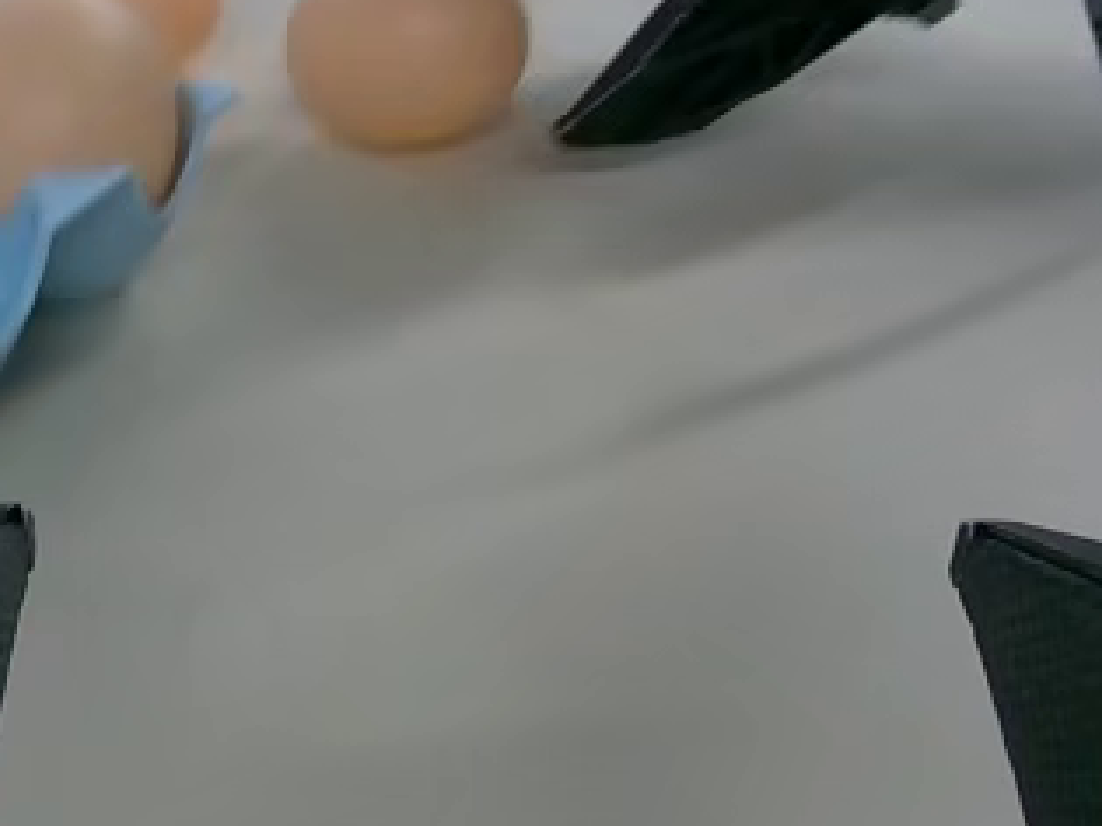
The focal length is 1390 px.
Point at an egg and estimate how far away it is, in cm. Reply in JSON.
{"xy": [411, 36], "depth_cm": 28.8}
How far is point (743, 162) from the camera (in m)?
0.30
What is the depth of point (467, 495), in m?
0.21
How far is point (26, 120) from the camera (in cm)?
23.9
